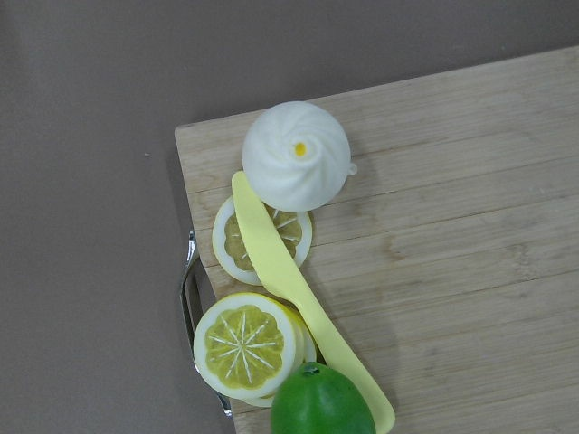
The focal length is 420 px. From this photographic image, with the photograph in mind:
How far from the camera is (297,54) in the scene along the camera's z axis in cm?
26.4

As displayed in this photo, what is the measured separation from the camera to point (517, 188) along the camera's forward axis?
0.813 ft

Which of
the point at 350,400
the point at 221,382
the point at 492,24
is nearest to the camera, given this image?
the point at 350,400

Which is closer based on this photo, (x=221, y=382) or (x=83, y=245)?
(x=221, y=382)

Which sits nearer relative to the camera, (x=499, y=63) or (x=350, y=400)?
(x=350, y=400)

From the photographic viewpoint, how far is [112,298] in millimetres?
268

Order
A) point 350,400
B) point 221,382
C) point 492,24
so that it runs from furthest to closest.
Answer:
1. point 492,24
2. point 221,382
3. point 350,400

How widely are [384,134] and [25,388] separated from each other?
27.7 centimetres

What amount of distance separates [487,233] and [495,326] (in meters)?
0.06

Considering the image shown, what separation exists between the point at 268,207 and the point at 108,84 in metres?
0.13

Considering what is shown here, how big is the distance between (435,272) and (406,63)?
0.428ft

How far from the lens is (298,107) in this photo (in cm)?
22.0

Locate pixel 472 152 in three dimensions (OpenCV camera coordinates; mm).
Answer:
(108, -40, 248)

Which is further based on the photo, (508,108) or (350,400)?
(508,108)

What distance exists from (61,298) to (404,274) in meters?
0.22

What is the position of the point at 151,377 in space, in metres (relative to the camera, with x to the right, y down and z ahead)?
(-0.088, 0.101, 0.268)

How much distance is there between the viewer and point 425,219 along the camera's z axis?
0.25 metres

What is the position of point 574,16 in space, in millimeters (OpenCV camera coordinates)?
(179, -127, 262)

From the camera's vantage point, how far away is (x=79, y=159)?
26.6 centimetres

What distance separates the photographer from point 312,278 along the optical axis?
25.1 centimetres

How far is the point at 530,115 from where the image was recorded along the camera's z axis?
24.7cm

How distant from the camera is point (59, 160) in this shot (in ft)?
0.88

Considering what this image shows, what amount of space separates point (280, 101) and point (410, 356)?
6.88 inches
